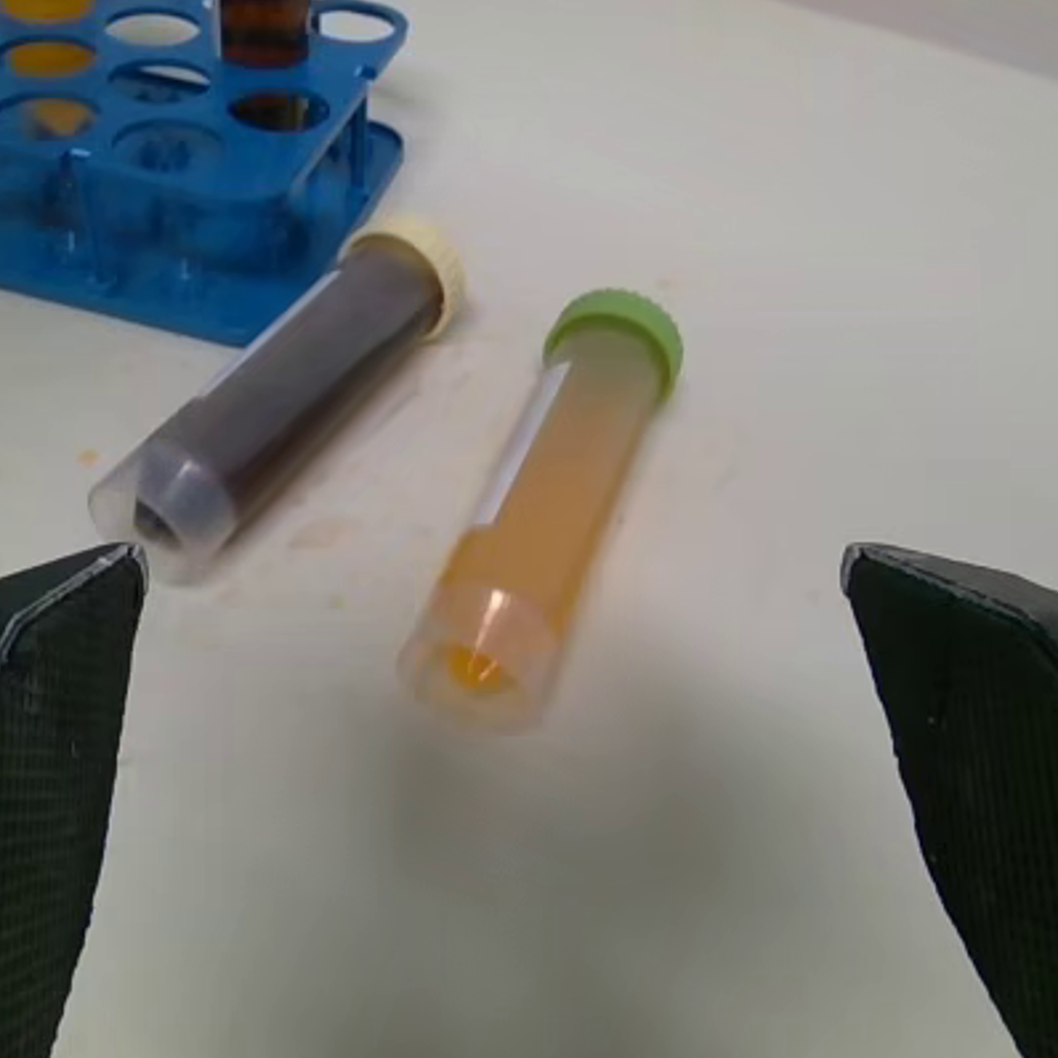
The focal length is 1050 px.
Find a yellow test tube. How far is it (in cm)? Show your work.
Location: (482, 655)
Opposite edges: (493, 480), (602, 530)
Apparent size = √((602 - 493)² + (530 - 480)²) = 120 px
Real size ≈ 2.5 cm
Depth = focal length · real size / apparent size = 1050 · 2.5 / 120 = 21.9 cm
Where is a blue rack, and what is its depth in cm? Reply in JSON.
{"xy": [176, 190], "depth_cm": 25.7}
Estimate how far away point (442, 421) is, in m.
0.273
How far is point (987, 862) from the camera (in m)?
0.078
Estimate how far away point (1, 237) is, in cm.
30.0
